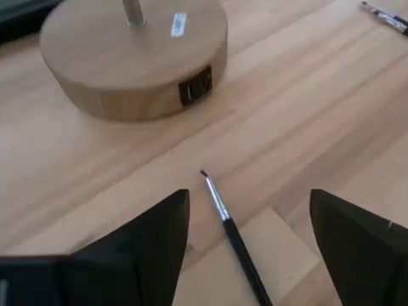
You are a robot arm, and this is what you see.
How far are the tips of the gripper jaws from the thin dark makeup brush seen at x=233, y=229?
About 52 mm.

